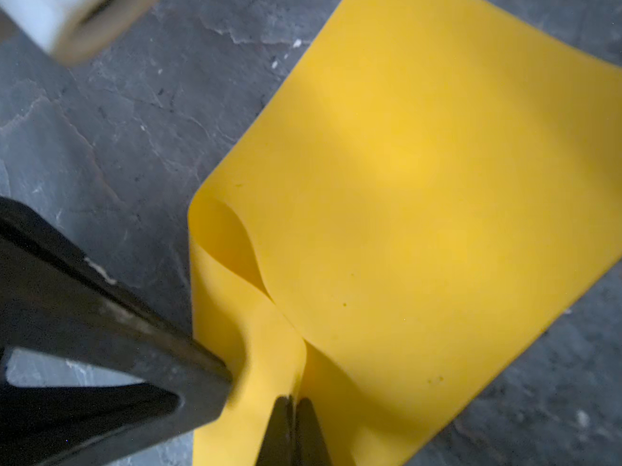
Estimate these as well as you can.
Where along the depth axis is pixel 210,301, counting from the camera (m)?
about 0.106 m
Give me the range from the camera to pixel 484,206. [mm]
about 83 mm
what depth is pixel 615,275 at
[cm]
about 7.6 cm
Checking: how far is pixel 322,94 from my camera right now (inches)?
about 4.0 in
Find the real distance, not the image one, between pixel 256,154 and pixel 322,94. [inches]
about 1.1 in
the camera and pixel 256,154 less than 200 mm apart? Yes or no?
yes
